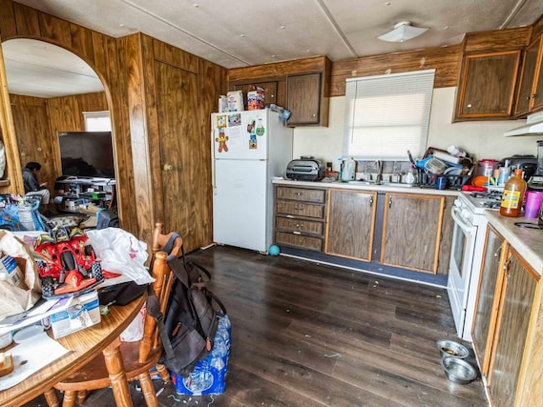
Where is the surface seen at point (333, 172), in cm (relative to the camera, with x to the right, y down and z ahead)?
(78, -39, 365)

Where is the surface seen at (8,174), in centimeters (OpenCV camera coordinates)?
(-157, -17, 166)

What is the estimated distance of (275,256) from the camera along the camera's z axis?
11.5 ft

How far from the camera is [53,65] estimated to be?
11.9ft

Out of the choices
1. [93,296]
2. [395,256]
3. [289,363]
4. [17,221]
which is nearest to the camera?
[93,296]

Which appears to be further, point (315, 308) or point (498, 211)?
point (315, 308)

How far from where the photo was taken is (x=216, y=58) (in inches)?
135

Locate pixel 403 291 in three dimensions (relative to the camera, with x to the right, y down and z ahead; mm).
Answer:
(1231, 823, 2723)

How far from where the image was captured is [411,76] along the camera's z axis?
3.18m

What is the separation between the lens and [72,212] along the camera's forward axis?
199 inches

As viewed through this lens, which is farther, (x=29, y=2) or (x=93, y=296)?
(x=29, y=2)

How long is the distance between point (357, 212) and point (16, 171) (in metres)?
2.83

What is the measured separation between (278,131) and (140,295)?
280 cm

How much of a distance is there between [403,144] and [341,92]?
0.97m

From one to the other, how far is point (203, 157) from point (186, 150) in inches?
12.2

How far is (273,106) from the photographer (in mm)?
3420

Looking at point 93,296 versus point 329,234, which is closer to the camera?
point 93,296

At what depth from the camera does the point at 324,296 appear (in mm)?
2570

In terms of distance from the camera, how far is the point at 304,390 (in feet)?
5.13

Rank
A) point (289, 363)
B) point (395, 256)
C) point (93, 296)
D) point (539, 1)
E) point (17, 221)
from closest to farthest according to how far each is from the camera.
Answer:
point (93, 296) → point (17, 221) → point (289, 363) → point (539, 1) → point (395, 256)

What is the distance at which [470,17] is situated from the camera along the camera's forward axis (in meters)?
2.37

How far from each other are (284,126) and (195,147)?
1148 millimetres

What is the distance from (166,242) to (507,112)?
3.13 metres
